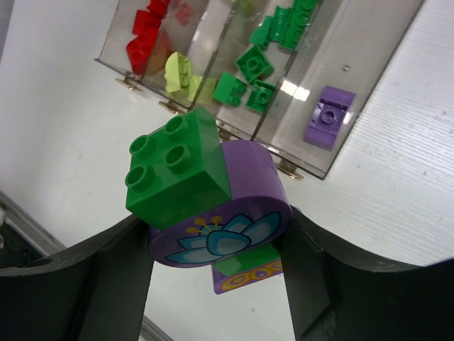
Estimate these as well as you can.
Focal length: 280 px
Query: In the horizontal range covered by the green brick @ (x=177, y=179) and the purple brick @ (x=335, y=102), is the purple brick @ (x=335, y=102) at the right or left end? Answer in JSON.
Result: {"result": "right"}
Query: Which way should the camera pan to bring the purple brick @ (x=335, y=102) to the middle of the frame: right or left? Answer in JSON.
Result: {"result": "right"}
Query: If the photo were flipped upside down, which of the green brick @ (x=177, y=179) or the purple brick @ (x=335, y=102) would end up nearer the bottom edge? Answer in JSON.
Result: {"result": "the purple brick"}
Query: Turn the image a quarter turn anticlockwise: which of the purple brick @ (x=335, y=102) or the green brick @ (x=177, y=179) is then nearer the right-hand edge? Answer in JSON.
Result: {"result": "the green brick"}
